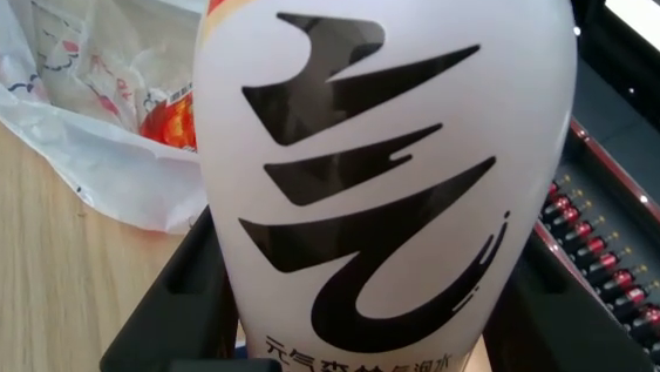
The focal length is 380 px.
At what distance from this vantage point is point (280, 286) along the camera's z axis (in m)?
0.071

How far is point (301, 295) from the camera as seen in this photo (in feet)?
0.231

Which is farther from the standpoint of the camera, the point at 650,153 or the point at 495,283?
the point at 650,153

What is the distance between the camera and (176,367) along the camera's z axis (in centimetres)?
6.0

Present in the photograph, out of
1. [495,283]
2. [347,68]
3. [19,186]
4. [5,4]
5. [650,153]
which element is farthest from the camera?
[650,153]

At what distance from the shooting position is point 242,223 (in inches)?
2.66

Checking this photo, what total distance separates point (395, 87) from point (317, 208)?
0.022m

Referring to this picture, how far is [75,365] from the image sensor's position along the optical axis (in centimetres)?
17.6

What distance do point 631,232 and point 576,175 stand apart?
0.341 meters

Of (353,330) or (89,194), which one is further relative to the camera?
(89,194)

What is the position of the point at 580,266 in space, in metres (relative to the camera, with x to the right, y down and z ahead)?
(1.096, 0.355, 1.681)

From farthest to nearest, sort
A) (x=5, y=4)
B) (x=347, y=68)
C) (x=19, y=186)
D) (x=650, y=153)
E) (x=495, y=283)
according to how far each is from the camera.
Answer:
(x=650, y=153), (x=5, y=4), (x=19, y=186), (x=495, y=283), (x=347, y=68)

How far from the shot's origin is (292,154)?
0.059 metres

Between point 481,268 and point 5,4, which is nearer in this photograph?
point 481,268

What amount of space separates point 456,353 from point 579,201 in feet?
6.951

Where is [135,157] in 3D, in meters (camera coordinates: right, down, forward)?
(-0.128, -0.018, 0.249)

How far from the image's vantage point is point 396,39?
0.052 meters

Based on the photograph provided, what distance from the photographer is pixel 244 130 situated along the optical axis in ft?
0.197

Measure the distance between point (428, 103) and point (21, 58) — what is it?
0.282 metres

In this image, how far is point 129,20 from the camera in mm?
390

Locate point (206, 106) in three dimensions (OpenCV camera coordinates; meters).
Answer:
(-0.020, -0.013, 0.063)

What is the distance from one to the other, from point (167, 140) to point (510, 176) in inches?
11.64

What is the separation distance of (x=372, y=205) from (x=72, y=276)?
0.205 metres
